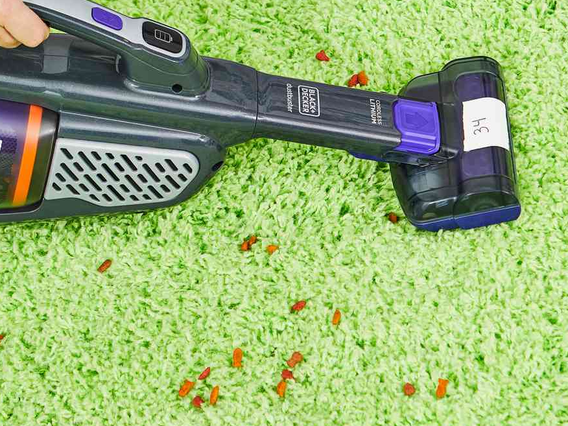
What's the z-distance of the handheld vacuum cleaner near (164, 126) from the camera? 100.2 cm
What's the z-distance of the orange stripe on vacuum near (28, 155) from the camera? 98.8 cm
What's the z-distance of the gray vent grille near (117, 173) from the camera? 102.4 cm
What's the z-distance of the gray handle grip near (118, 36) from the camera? 92.7 cm
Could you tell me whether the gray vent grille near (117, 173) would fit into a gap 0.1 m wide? yep
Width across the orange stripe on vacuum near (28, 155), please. 1.0 cm
